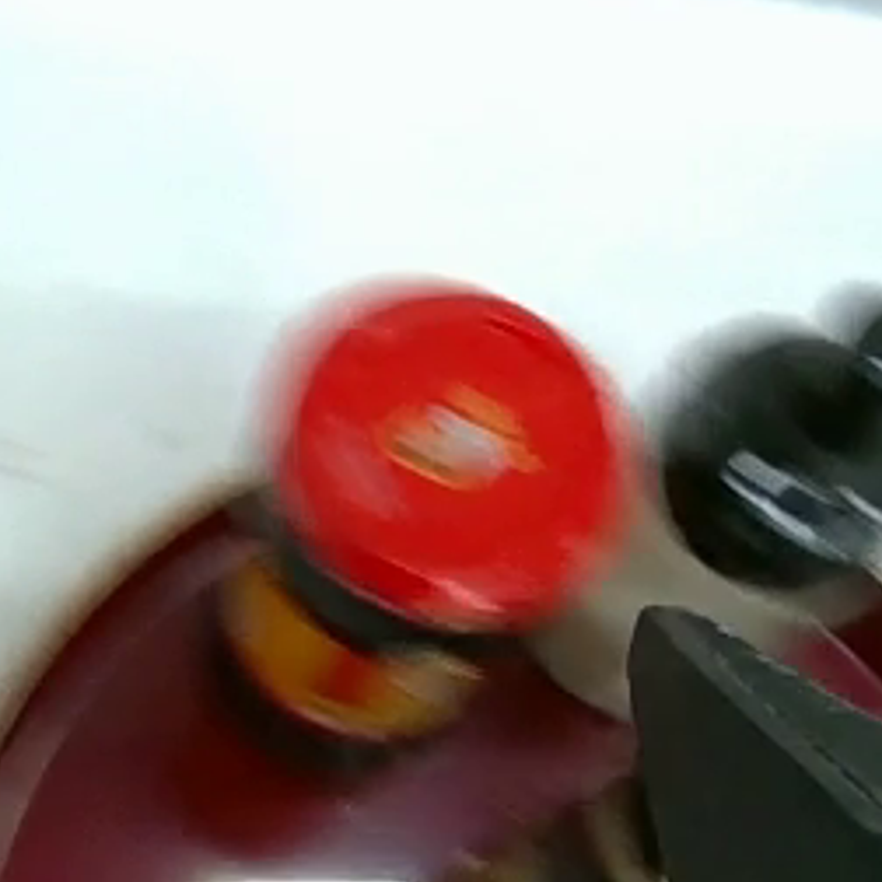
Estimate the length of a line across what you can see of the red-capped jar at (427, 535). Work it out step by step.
Real size ≈ 5.7 cm
Edges: (267, 493), (582, 576)
Size in the image = √((582 − 267)² + (576 − 493)²) = 326 px
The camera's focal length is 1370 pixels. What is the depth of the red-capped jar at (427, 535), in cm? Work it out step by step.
Depth = focal length × real size / size in the image = 1370 × 5.7 / 326 = 24.0 cm
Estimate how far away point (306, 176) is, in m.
0.435
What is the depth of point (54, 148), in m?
0.422
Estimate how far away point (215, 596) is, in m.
0.364
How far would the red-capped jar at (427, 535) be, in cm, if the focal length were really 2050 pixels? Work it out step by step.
Depth = focal length × real size / size in the image = 2050 × 5.7 / 326 = 35.8 cm
